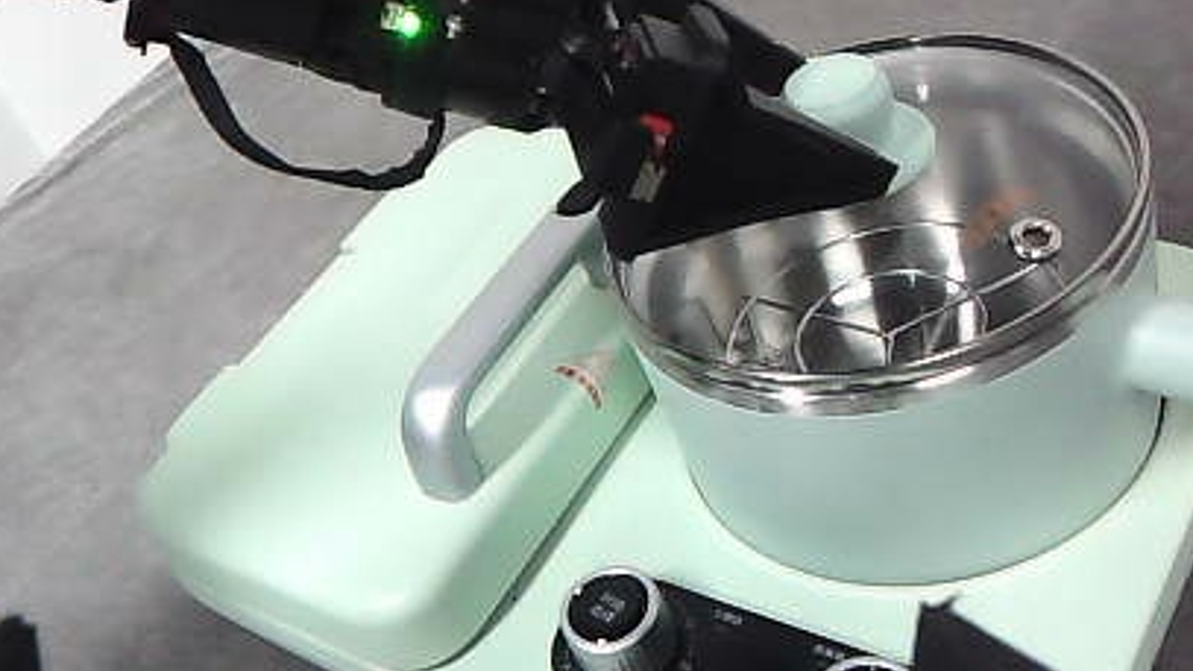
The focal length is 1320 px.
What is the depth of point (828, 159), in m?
0.367
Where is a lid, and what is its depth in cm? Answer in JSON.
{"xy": [1068, 203], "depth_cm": 37.8}
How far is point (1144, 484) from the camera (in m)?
0.395
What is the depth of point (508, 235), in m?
0.551
